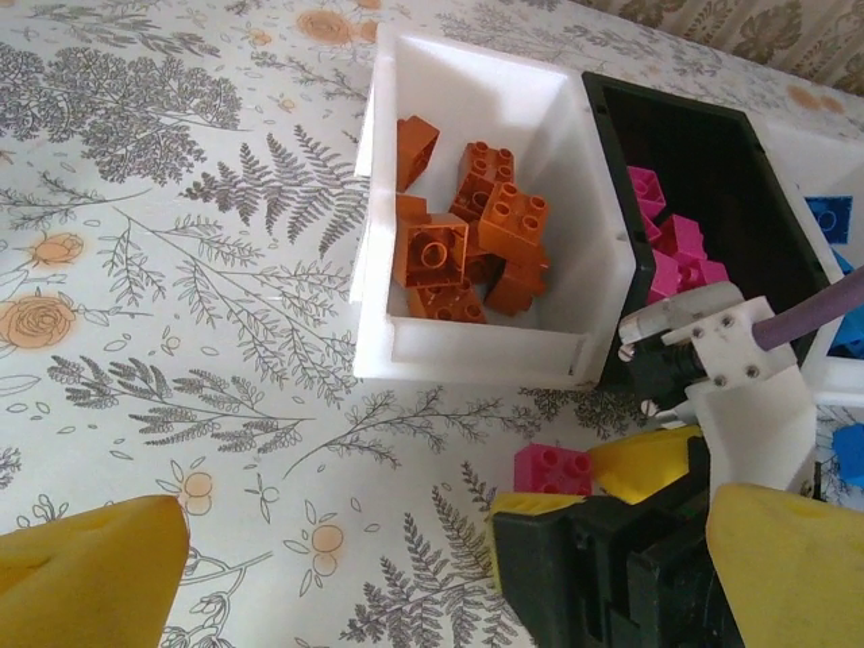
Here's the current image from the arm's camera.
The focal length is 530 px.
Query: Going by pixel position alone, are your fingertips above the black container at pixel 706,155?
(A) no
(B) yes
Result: (A) no
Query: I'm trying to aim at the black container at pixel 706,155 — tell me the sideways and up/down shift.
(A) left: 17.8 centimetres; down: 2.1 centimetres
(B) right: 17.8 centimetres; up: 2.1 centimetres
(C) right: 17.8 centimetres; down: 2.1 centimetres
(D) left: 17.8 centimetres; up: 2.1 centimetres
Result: (B) right: 17.8 centimetres; up: 2.1 centimetres
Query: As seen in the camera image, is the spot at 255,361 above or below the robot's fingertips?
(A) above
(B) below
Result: (A) above
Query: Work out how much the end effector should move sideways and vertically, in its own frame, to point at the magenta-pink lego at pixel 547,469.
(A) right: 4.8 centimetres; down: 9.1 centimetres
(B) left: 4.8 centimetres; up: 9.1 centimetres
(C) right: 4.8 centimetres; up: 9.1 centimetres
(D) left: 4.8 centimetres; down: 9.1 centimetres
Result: (A) right: 4.8 centimetres; down: 9.1 centimetres
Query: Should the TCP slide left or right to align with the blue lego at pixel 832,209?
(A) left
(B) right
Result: (B) right
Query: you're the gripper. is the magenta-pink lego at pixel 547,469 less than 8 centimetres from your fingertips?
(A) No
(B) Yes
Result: (A) No
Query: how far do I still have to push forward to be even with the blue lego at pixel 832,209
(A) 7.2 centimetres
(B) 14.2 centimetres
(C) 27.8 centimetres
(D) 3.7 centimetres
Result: (C) 27.8 centimetres
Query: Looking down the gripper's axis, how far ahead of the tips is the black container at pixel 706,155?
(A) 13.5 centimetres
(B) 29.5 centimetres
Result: (B) 29.5 centimetres
